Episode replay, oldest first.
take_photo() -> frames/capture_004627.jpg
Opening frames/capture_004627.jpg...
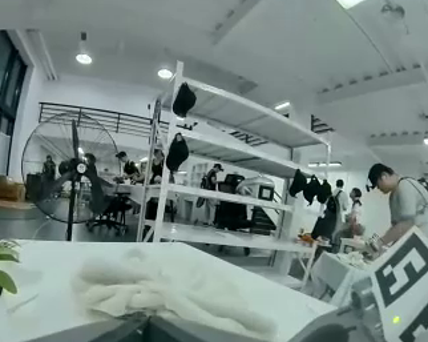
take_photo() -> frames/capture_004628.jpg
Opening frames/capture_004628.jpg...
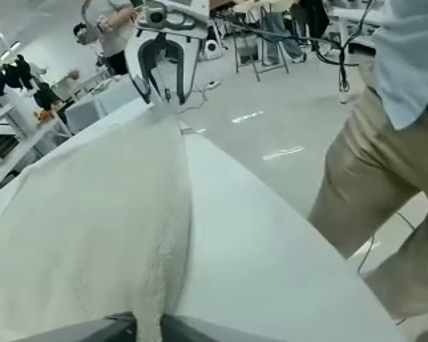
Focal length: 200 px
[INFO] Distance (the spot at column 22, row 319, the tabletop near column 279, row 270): 0.2 m
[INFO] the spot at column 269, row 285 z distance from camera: 0.1 m
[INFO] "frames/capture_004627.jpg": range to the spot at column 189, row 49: 2.4 m
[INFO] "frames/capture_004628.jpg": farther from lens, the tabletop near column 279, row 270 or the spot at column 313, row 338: the tabletop near column 279, row 270
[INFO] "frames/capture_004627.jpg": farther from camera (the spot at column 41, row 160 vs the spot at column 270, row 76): the spot at column 270, row 76
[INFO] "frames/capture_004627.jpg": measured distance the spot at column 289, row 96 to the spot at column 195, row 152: 1.9 m
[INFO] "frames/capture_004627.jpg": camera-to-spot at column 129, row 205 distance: 2.7 m
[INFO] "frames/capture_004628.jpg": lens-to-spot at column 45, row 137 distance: 2.2 m
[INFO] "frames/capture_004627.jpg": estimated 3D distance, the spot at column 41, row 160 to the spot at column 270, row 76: 3.0 m
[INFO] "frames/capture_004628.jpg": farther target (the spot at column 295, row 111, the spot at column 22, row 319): the spot at column 295, row 111
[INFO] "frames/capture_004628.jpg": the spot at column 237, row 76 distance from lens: 2.9 m
